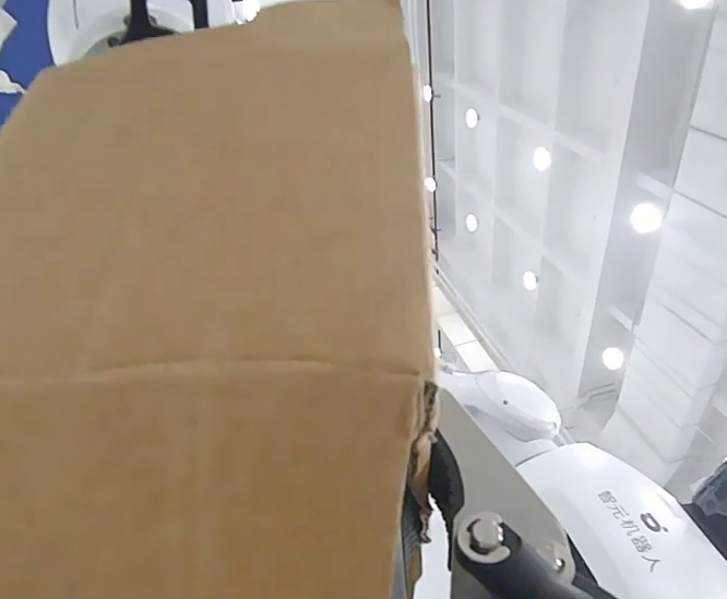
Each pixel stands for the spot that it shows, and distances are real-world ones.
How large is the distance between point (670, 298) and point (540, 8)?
336.4 cm

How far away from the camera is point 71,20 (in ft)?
1.05

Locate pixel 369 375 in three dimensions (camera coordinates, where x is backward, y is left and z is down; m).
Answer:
(-0.062, -0.001, 0.009)

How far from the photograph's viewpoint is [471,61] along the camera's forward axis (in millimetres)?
7100

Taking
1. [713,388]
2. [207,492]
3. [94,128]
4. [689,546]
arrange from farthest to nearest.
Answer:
[713,388] → [689,546] → [94,128] → [207,492]

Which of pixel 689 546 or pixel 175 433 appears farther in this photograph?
pixel 689 546

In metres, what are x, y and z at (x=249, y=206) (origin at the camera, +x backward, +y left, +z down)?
(-0.083, 0.017, -0.013)

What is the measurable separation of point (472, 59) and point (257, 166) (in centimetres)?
771.9

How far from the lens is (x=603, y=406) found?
17.528ft

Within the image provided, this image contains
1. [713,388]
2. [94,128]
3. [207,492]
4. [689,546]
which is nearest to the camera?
[207,492]

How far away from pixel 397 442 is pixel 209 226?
0.141 ft

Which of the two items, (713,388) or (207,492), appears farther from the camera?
(713,388)

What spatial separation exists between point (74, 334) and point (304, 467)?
35 mm

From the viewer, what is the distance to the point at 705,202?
4082mm

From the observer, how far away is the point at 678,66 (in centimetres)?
439.2

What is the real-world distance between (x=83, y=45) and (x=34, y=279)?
26.5 cm

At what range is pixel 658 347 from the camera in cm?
444.0

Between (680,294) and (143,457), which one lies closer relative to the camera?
(143,457)

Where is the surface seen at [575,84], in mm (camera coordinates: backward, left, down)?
(-5296, -2076, -2102)

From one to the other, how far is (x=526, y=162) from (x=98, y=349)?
22.299 feet

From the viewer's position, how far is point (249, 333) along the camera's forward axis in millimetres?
68

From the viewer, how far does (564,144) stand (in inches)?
218.45

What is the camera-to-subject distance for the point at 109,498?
0.201ft
